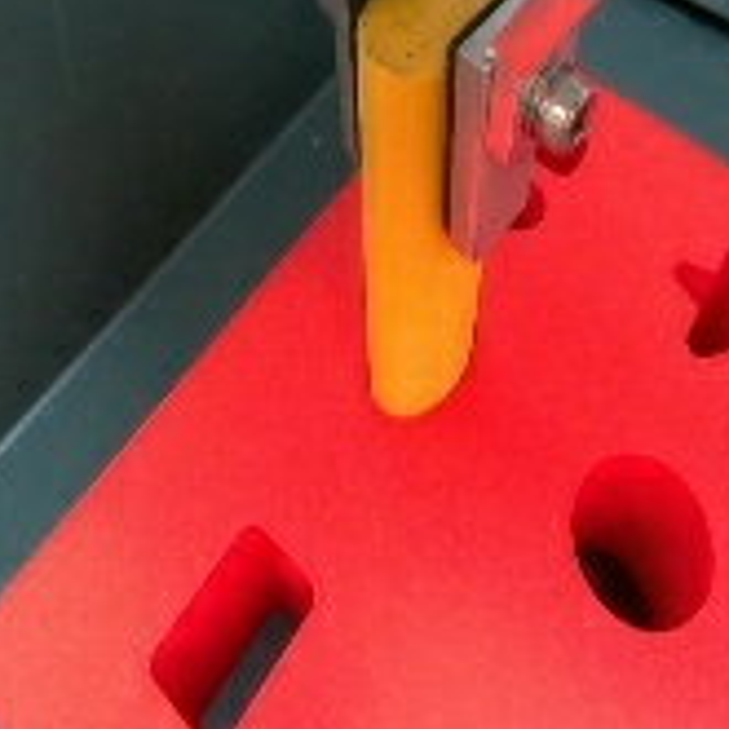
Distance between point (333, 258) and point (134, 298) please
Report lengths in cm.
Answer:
around 9.6 centimetres
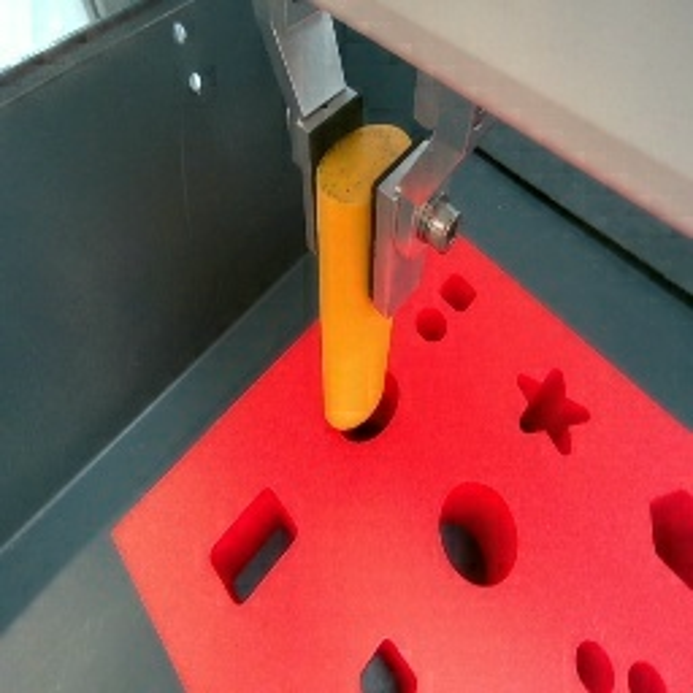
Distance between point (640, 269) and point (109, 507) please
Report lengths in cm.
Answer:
around 38.9 centimetres
